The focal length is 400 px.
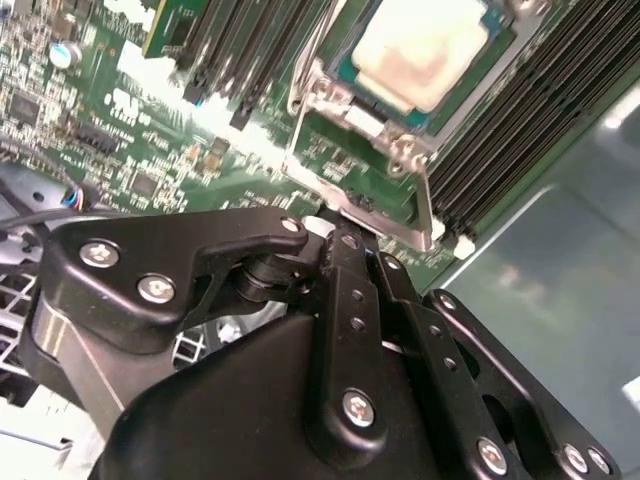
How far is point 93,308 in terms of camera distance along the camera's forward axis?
65mm

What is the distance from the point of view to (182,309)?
7.0 centimetres

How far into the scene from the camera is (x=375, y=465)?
0.061 meters

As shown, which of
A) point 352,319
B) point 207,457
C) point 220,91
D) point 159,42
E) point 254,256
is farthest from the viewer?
point 220,91

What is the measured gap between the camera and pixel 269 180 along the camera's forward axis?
195 mm

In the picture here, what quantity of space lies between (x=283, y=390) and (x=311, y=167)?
138 mm

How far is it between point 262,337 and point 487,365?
60mm

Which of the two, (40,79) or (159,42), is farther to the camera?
(40,79)

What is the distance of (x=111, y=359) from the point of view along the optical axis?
0.065 meters

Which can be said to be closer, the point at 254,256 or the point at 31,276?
the point at 254,256

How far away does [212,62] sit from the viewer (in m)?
0.161

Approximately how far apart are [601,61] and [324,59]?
117 mm

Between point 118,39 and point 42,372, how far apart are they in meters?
0.139

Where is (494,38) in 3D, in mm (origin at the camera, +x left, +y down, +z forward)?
(-71, -81, 158)

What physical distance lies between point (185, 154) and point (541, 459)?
0.572 ft

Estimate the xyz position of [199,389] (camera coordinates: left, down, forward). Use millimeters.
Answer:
(18, 23, 60)

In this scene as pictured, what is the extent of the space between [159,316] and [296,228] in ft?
0.199

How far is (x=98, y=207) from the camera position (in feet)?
0.656

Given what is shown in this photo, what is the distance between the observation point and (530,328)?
0.537 ft

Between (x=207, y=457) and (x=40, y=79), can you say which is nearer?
(x=207, y=457)

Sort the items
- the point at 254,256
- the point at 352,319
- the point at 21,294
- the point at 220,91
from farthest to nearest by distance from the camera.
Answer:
the point at 21,294 > the point at 220,91 > the point at 254,256 > the point at 352,319

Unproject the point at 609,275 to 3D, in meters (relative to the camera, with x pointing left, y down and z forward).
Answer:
(-0.108, 0.014, 0.145)

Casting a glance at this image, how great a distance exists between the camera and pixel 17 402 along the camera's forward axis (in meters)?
0.173
